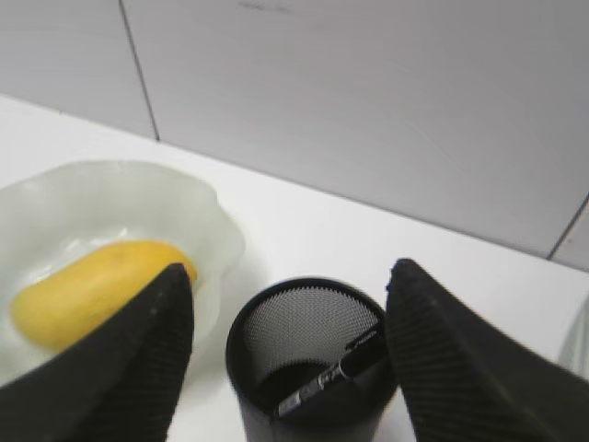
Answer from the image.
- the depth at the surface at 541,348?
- 295 mm
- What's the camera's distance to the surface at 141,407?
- 83 mm
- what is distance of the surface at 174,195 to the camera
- 350 mm
